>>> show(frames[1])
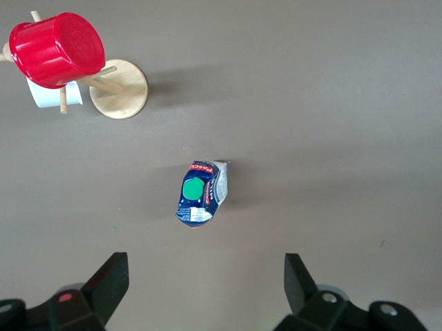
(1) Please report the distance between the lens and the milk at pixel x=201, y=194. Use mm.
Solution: 415 mm.
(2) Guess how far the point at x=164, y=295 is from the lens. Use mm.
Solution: 654 mm.
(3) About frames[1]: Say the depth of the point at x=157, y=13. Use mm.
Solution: 556 mm.
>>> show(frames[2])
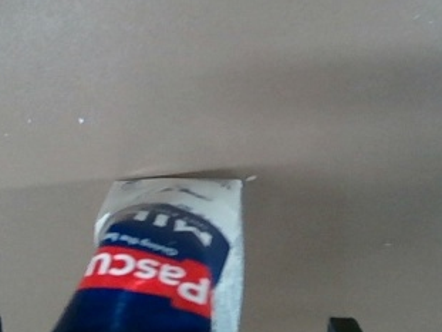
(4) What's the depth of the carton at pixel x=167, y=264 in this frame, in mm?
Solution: 169 mm.
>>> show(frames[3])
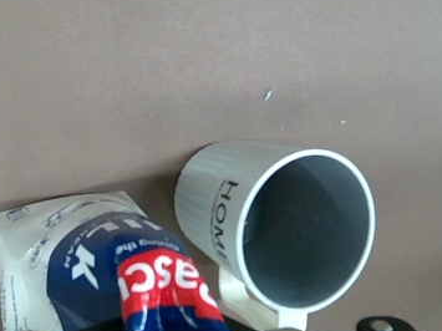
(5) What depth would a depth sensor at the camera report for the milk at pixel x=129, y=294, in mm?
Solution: 112 mm.
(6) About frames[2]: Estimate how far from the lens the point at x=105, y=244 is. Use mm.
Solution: 180 mm.
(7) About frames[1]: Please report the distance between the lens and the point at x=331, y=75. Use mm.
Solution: 563 mm.
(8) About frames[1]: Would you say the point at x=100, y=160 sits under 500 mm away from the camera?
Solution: No.
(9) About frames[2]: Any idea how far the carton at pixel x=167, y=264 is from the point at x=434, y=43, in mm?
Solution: 222 mm.
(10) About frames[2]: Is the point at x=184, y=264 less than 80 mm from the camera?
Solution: No.
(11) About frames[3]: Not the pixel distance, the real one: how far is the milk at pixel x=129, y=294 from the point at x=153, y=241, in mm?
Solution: 19 mm.
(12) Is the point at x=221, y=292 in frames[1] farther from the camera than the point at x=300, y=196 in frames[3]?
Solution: Yes.
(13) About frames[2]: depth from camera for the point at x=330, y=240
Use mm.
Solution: 338 mm.
